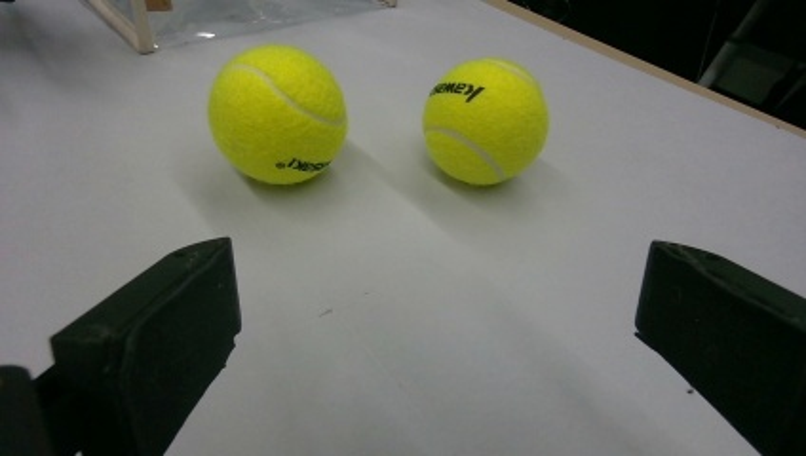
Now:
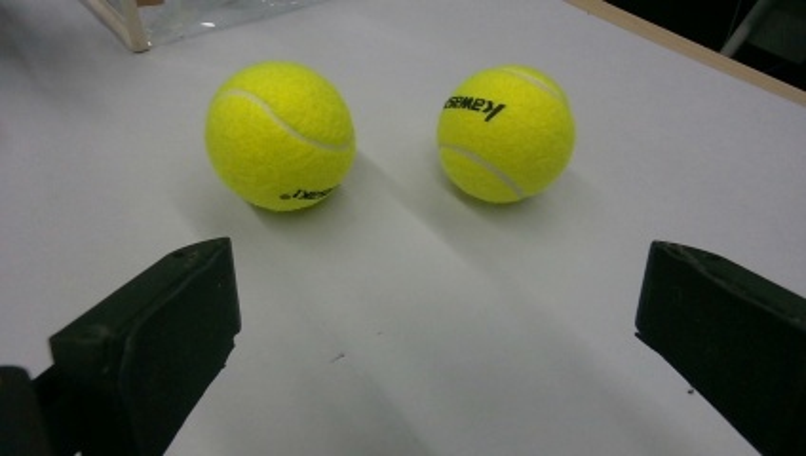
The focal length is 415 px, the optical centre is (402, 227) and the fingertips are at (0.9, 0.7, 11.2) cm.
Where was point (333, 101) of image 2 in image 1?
[328, 81]
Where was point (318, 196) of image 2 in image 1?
[311, 169]
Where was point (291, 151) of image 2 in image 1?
[288, 119]
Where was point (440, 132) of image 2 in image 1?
[425, 117]
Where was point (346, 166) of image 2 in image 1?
[339, 142]
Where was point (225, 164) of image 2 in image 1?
[226, 132]
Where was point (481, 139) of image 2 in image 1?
[463, 118]
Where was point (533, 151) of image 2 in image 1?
[509, 128]
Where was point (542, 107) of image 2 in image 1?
[518, 90]
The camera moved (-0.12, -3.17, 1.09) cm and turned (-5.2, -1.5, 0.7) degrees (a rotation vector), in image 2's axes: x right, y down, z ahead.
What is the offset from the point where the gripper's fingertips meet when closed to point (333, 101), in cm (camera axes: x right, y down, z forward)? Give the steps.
In image 1: (328, 81)
Lens distortion: small
With the camera's turn undone = (328, 81) rotated by (5.2, 1.5, -0.7) degrees = (335, 39)
Disparity in y = 39 - 101 = -62 px
Pixels from centre = 39 - 227 = -188 px
Depth = (focal length * move down - pixels from centre * move ahead) / disparity = (415 * (-3.17) - (-188) * 1.09) / (-62) = (-1315.55 - (-204.92)) / (-62) = -1110.63 / (-62) = 17.9 cm
Right of the camera = (x - centre x) * depth / focal length = (333 - 402) * 17.9 / 415 = -3.0 cm
Down from the camera = (y - centre y) * depth / focal length = (101 - 227) * 17.9 / 415 = -5.4 cm
Offset = (right, down, depth) - fingertips = (-3.0, -5.4, 17.9) - (0.9, 0.7, 11.2) = (-3.9, -6.1, 6.7) cm
Between the fingers? no
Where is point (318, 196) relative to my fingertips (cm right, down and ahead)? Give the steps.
In image 1: (311, 169)
Lens distortion: small
With the camera's turn undone = (311, 169) rotated by (5.2, 1.5, -0.7) degrees = (320, 131)
Disparity in y = 131 - 196 = -65 px
Pixels from centre = 131 - 227 = -96 px
Depth = (focal length * move down - pixels from centre * move ahead) / disparity = (415 * (-3.17) - (-96) * 1.09) / (-65) = (-1315.55 - (-104.64)) / (-65) = -1210.91 / (-65) = 18.6 cm
Right of the camera = (x - centre x) * depth / focal length = (318 - 402) * 18.6 / 415 = -3.8 cm
Down from the camera = (y - centre y) * depth / focal length = (196 - 227) * 18.6 / 415 = -1.4 cm
Offset = (right, down, depth) - fingertips = (-3.8, -1.4, 18.6) - (0.9, 0.7, 11.2) = (-4.7, -2.1, 7.4) cm
Between the fingers? no
